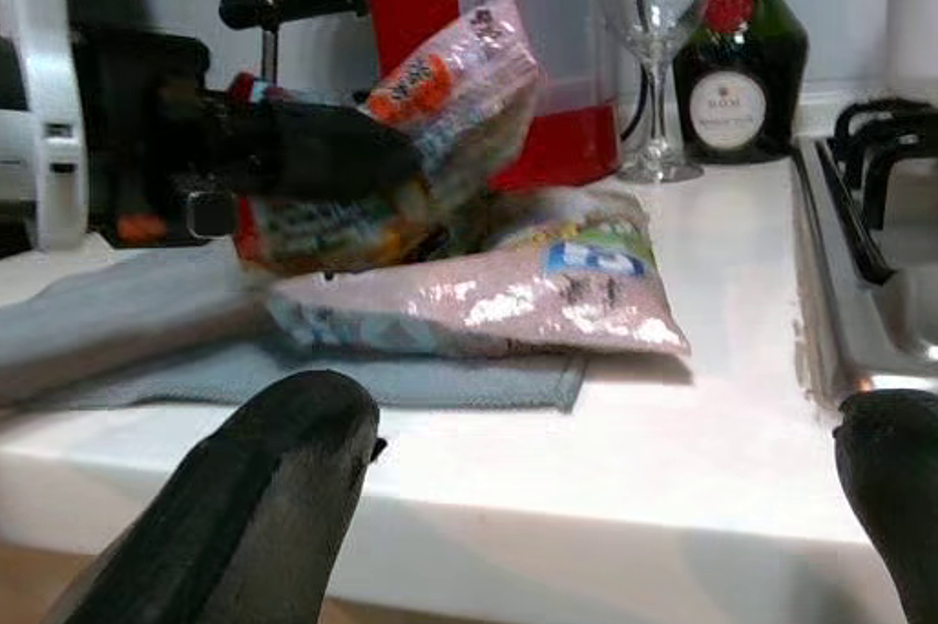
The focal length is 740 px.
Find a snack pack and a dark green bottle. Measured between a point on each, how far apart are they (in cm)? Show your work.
Snack pack: pixel (564, 276), depth ≈ 22.1 cm
Dark green bottle: pixel (741, 66), depth ≈ 52.2 cm
Difference in the image plane ≈ 22.3 cm
Depth difference = 52.2 − 22.1 = 30.1 cm
Distance = √(difference in the image plane² + depth difference²) = √(22.3² + 30.1²) = 37.5 cm
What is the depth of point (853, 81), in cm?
60.2
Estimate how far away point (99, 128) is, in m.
0.180
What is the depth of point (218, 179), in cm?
19.8
